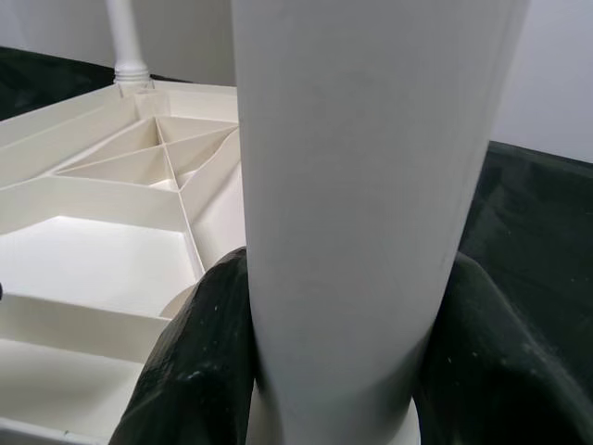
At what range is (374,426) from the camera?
0.225 ft

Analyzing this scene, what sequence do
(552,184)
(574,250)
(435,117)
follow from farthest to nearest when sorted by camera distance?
(552,184)
(574,250)
(435,117)

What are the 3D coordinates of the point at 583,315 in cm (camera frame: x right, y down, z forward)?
(16.0, 5.5, 20.7)

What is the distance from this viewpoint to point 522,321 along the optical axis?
0.056m

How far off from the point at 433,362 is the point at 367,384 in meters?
0.012

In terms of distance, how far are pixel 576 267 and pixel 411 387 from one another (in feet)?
0.791

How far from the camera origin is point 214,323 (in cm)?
6.0

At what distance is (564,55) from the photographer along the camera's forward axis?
0.395 m

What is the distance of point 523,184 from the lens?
0.351 meters

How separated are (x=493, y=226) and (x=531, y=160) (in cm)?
18.2

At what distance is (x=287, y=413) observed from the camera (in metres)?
0.068

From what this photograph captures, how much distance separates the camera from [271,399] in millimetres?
69

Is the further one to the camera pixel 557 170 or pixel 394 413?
pixel 557 170

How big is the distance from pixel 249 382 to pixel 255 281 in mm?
18

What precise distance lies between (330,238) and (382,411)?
1.43 inches

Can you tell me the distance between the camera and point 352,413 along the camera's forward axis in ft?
0.218

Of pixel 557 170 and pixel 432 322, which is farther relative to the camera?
pixel 557 170

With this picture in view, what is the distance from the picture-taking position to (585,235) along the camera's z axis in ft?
0.918

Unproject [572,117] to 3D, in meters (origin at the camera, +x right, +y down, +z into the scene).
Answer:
(0.303, -0.110, 0.407)

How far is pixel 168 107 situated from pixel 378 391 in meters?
0.482

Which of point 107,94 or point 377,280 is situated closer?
point 377,280

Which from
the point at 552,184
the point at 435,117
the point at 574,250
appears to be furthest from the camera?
the point at 552,184

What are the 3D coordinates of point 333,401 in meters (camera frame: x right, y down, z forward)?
(0.007, 0.032, 0.065)
